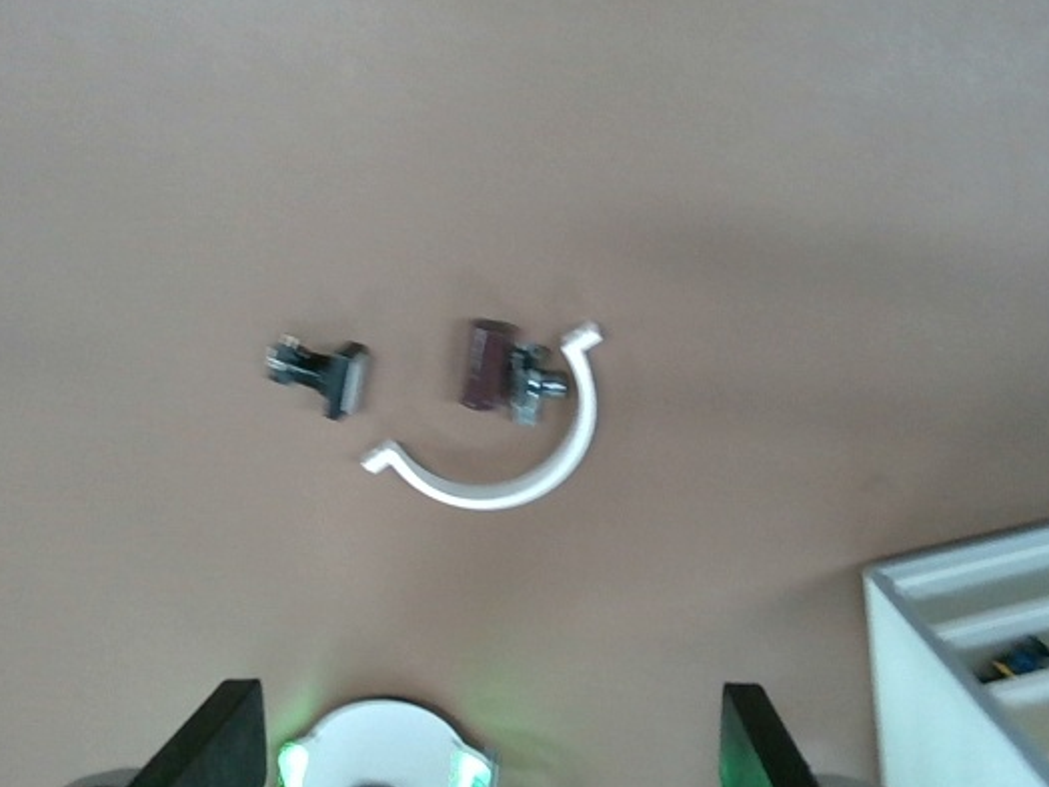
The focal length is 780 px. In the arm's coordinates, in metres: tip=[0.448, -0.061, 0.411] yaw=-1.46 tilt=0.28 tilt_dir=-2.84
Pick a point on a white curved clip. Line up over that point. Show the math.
White curved clip: pixel (515, 493)
Where the gripper would land: (492, 310)
Offset right in the picture ≈ 0.012 m
Offset up in the picture ≈ -0.141 m
Picture right, in the arm's axes = (cos(yaw), sin(yaw)) = (cos(-1.46), sin(-1.46)) = (0.111, -0.994)
Picture up, in the arm's axes = (-sin(yaw), cos(yaw)) = (0.994, 0.111)
Move = offset right * picture right + offset up * picture up = 0.012 * (0.111, -0.994) + (-0.141) * (0.994, 0.111) = (-0.139, -0.028) m
New position = tip + move = (0.448, -0.061) + (-0.139, -0.028) = (0.309, -0.089) m
Distance to move = sqrt((-0.139)^2 + (-0.028)^2) = 0.142 m
Already lined up (within 0.02 m)? 0.142 >= 0.02, so no
